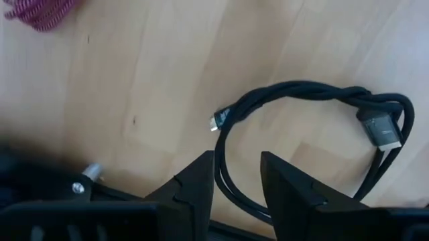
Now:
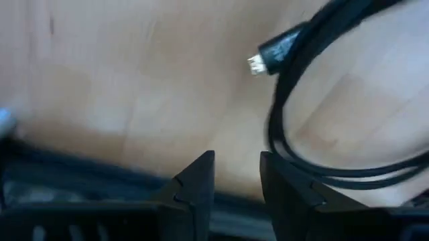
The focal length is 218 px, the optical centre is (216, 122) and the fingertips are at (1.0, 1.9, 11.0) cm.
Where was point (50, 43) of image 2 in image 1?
[133, 130]
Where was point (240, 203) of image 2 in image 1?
[243, 236]
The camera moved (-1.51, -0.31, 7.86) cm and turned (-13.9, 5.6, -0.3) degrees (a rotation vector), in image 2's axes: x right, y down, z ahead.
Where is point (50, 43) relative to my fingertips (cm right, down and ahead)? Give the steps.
In image 1: (133, 130)
Lens distortion: small
With the camera's turn undone = (133, 130) rotated by (13.9, -5.6, 0.3) degrees = (105, 75)
Disparity in x = 105 - 50 = 55 px
Pixels from centre = 105 - 216 = -111 px
Depth = (focal length * move right - pixels from centre * move ahead) / disparity = (218 * (-1.51) - (-111) * 7.86) / 55 = (-329.18 - (-872.46)) / 55 = 543.28 / 55 = 9.9 cm
Right of the camera = (x - centre x) * depth / focal length = (50 - 216) * 9.9 / 218 = -7.5 cm
Down from the camera = (y - centre y) * depth / focal length = (43 - 122) * 9.9 / 218 = -3.6 cm
From the fingertips = (right, down, depth) - fingertips = (-7.5, -3.6, 9.9) - (1.0, 1.9, 11.0) = (-8.5, -5.5, -1.1) cm
Between the fingers? no
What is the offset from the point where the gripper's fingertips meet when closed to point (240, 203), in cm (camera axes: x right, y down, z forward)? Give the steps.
In image 1: (243, 236)
Lens distortion: small
With the camera's turn undone = (243, 236) rotated by (13.9, -5.6, 0.3) degrees = (220, 175)
Disparity in y = 175 - 203 = -28 px
Pixels from centre = 175 - 122 = 53 px
Depth = (focal length * move down - pixels from centre * move ahead) / disparity = (218 * (-0.31) - 53 * 7.86) / (-28) = (-67.58 - 416.58) / (-28) = -484.16 / (-28) = 17.3 cm
Right of the camera = (x - centre x) * depth / focal length = (240 - 216) * 17.3 / 218 = 1.9 cm
Down from the camera = (y - centre y) * depth / focal length = (203 - 122) * 17.3 / 218 = 6.4 cm
From the fingertips = (right, down, depth) - fingertips = (1.9, 6.4, 17.3) - (1.0, 1.9, 11.0) = (0.9, 4.5, 6.3) cm
Between the fingers? no
